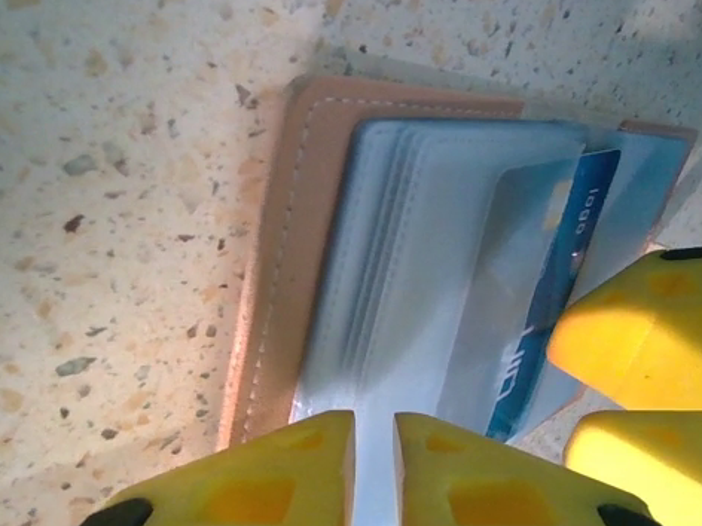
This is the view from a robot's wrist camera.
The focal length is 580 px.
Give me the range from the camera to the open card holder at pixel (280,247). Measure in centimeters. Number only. 9.0
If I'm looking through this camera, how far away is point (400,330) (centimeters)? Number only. 10.4
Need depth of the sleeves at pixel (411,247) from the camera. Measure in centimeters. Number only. 9.5
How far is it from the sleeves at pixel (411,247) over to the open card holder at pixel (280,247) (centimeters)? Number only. 2.2
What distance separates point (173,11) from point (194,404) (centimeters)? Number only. 5.9
